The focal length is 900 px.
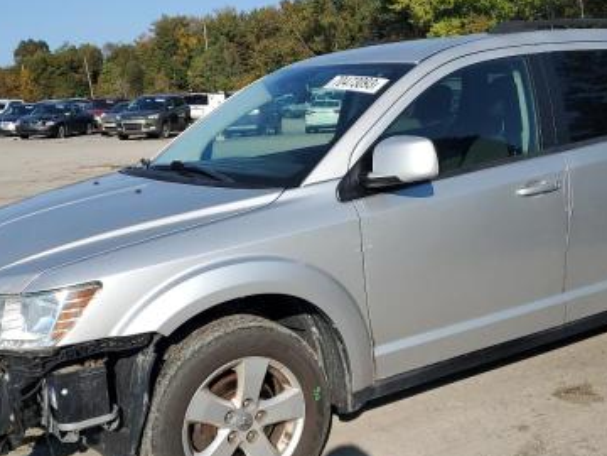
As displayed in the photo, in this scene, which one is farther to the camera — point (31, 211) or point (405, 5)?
point (405, 5)

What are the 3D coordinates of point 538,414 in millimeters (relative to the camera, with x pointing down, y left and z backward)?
(929, -1173, -4431)

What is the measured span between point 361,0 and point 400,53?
235ft

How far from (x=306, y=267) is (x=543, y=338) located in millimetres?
1508

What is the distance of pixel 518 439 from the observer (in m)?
4.15

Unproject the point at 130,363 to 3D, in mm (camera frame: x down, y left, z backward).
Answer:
(509, 646, -3403)

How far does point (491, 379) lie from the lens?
16.3ft

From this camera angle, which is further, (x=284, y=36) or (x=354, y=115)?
(x=284, y=36)

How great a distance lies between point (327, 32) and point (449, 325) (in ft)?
232

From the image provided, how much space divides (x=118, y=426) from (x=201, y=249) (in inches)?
29.1

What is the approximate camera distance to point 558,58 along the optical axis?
4632 mm

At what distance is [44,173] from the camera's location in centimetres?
2114

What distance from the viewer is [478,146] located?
14.0 ft

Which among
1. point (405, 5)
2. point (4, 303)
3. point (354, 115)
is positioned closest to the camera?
point (4, 303)

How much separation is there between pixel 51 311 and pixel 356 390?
1.36m

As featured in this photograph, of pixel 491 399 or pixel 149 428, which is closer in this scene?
pixel 149 428

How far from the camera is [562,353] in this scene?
5321mm

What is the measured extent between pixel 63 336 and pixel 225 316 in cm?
68

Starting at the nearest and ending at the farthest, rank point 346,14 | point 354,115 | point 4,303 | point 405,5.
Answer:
1. point 4,303
2. point 354,115
3. point 405,5
4. point 346,14

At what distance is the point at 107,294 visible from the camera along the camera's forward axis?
3.33 m

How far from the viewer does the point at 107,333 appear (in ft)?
10.9

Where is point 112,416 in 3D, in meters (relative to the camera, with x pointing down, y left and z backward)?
(0.70, 0.71, -3.35)

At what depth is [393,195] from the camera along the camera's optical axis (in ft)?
13.0
